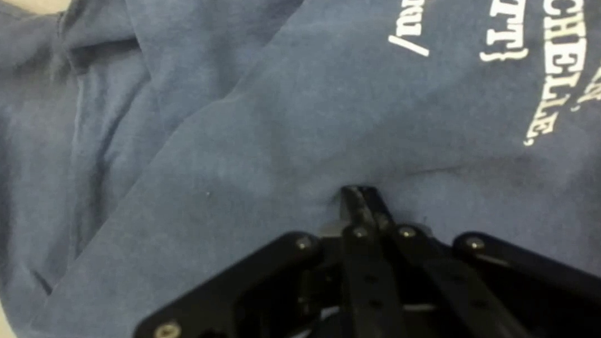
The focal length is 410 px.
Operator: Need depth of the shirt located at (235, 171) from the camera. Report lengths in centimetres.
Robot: 17.9
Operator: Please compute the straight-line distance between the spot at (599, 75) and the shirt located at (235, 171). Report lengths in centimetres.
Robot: 14.2
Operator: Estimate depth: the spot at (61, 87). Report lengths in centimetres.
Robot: 20.8
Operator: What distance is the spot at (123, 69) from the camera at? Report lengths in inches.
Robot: 8.1
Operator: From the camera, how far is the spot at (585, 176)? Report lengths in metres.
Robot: 0.163
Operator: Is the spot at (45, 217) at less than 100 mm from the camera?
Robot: No.
